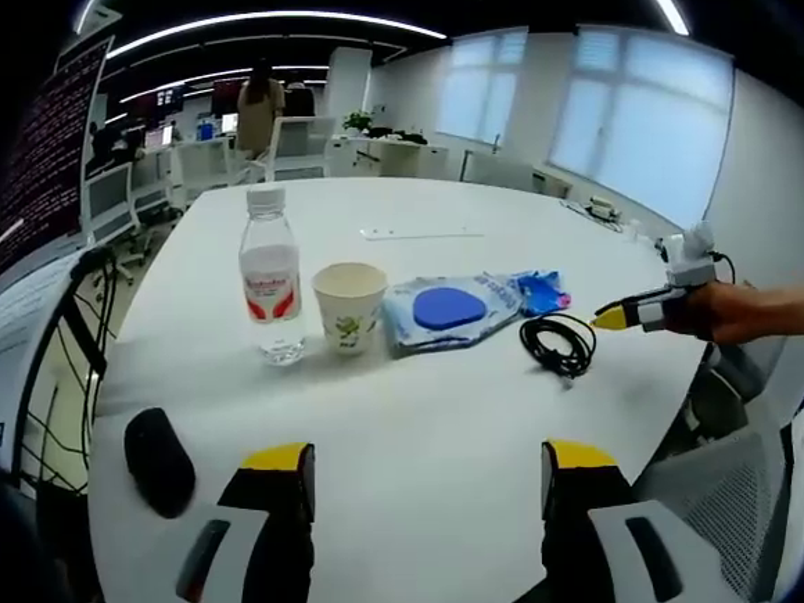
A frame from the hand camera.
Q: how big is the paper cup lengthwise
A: approx. 9.0 cm
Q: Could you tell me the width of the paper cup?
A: approx. 6.1 cm
